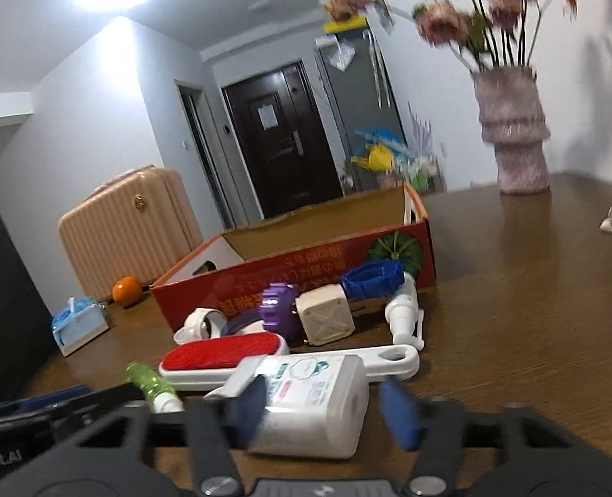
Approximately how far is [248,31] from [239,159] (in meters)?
1.824

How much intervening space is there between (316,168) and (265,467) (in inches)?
189.67

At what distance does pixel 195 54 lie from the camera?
4.003m

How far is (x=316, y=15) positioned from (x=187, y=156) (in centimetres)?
258.4

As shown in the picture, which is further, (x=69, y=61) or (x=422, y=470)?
(x=69, y=61)

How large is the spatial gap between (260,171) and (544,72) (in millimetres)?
4490

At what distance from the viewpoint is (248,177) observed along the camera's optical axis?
492.7 cm

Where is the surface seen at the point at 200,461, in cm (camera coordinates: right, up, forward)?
(-2.2, -4.2, 6.0)

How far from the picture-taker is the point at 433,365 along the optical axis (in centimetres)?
22.9

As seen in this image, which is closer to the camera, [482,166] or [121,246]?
[121,246]

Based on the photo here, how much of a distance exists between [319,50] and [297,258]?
3.029 meters

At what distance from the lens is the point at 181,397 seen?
0.288 m

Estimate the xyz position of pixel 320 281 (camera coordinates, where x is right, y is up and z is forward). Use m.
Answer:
(0.015, -0.034, 0.361)

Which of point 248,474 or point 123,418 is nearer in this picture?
point 123,418

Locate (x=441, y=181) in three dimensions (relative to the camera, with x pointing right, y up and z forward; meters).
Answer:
(0.824, 0.431, 2.049)

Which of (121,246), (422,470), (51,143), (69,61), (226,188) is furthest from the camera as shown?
(226,188)

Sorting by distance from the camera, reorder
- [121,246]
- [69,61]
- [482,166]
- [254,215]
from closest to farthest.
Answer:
1. [121,246]
2. [482,166]
3. [69,61]
4. [254,215]

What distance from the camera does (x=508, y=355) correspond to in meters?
0.208

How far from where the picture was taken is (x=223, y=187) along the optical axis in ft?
13.171

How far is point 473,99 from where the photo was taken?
119.3 centimetres

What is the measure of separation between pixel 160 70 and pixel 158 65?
2.64 inches

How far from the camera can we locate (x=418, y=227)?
1.075 ft

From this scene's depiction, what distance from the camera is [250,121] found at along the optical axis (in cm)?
470.7
